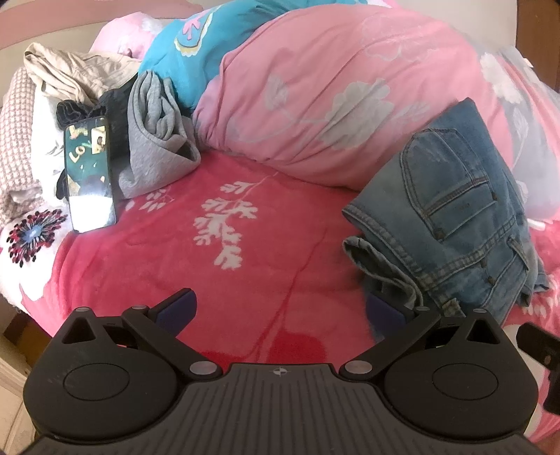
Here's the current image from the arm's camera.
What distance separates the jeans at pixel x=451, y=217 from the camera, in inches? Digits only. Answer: 8.5
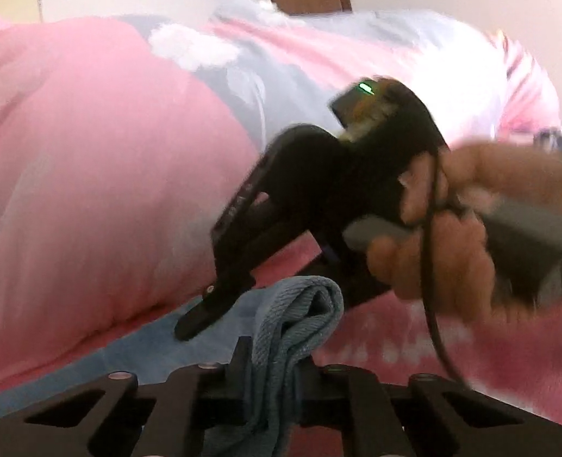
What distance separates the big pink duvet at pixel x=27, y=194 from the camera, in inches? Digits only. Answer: 9.3
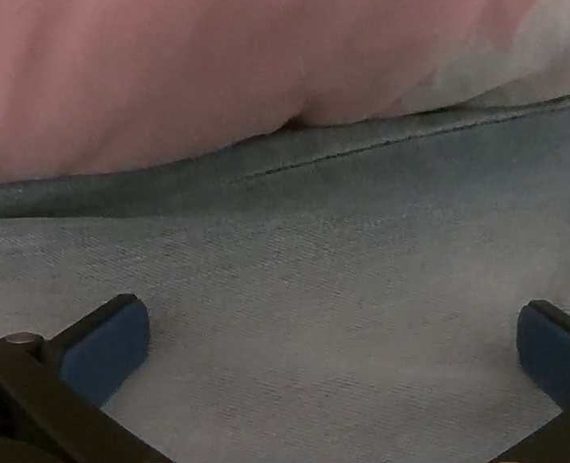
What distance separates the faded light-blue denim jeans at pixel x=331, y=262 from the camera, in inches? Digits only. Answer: 6.4
